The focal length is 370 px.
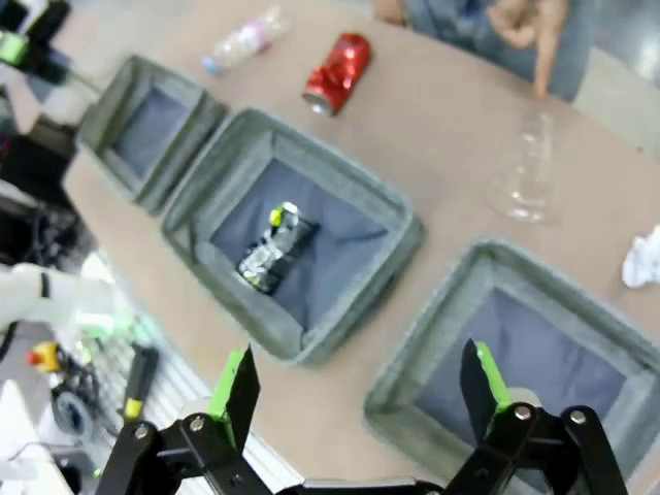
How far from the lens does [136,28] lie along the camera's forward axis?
2.133 m

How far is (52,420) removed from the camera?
781mm

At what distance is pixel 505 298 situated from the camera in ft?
1.258

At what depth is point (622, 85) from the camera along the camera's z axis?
119.4 centimetres

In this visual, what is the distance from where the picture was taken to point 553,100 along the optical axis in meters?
0.417

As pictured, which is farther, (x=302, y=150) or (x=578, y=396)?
(x=302, y=150)

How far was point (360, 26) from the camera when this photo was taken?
21.38 inches

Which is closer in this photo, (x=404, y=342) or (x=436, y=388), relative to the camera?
(x=404, y=342)

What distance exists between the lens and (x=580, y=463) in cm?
7.0

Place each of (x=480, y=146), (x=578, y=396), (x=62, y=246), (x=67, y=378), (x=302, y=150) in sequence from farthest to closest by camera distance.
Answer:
(x=62, y=246), (x=67, y=378), (x=302, y=150), (x=480, y=146), (x=578, y=396)

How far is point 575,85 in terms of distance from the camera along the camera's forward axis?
18.48 inches

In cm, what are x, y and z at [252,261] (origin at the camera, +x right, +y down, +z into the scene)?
(-9.1, 0.6, 45.1)

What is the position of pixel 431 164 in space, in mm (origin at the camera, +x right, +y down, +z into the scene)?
(130, -116, 456)

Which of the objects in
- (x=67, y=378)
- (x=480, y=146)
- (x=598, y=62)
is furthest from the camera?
(x=598, y=62)

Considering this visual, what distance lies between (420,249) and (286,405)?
254 millimetres

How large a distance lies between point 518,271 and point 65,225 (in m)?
2.597

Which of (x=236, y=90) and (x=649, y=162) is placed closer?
(x=649, y=162)

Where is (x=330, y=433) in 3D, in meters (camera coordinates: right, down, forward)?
(0.003, 0.213, 0.424)

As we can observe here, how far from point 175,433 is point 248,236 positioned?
0.430 meters

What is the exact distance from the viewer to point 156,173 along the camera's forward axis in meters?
0.530

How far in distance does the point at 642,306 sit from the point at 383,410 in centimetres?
33.0

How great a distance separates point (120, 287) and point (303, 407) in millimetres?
564

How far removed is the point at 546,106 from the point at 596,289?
24.5 centimetres
